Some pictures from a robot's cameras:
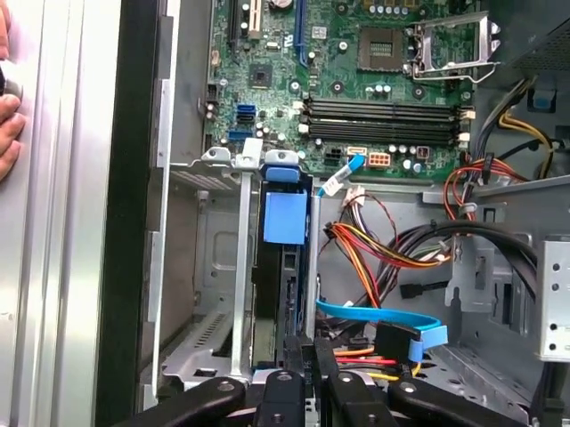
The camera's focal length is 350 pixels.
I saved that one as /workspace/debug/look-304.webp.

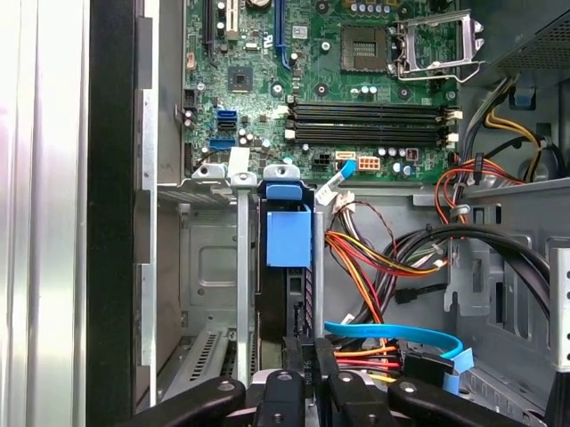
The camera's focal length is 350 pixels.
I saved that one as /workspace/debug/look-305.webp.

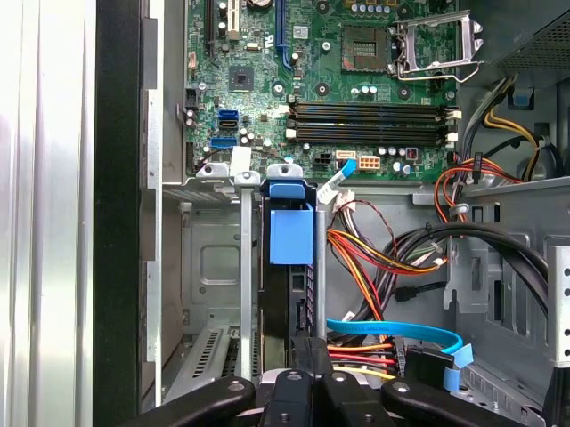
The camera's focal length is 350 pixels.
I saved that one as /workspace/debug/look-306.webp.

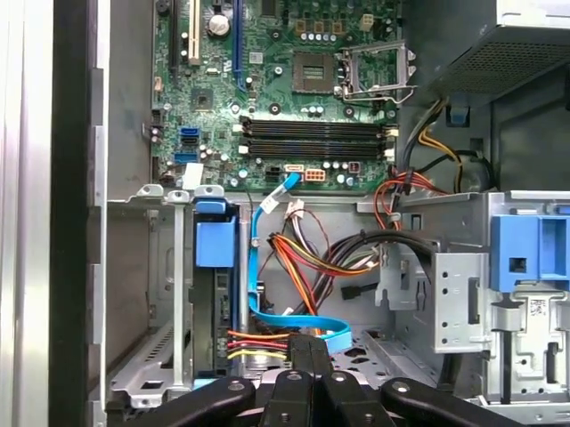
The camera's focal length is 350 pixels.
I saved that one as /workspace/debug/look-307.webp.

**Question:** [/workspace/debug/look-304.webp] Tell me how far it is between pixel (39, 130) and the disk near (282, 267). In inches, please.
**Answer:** about 12.4 in

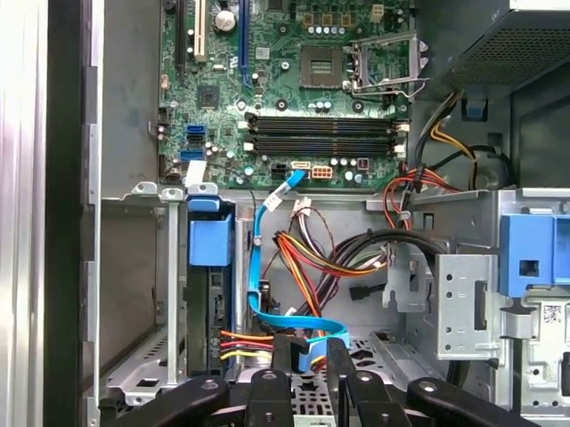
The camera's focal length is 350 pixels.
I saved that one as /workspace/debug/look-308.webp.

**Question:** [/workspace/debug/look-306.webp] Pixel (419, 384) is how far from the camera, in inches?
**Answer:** about 4.2 in

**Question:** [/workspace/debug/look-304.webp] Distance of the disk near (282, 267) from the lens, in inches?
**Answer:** about 7.5 in

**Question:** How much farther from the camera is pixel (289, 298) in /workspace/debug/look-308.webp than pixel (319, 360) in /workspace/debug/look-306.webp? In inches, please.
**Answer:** 9.0 in

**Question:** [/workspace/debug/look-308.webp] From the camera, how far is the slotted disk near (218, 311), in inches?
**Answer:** about 8.3 in

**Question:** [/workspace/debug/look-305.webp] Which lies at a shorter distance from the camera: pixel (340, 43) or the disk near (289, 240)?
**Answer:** the disk near (289, 240)

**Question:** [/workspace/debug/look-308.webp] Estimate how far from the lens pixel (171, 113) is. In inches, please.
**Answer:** about 13.7 in

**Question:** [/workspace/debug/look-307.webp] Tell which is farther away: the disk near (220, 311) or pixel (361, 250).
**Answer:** pixel (361, 250)

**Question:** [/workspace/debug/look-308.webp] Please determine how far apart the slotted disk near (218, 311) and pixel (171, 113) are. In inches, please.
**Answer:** about 8.7 in

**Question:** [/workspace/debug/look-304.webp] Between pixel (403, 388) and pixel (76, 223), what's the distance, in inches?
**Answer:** about 13.7 in

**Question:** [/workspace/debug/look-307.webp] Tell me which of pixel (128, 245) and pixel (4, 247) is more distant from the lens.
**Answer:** pixel (128, 245)

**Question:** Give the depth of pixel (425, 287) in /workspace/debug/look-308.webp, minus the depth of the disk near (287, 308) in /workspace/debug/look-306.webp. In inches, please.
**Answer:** 5.1 in

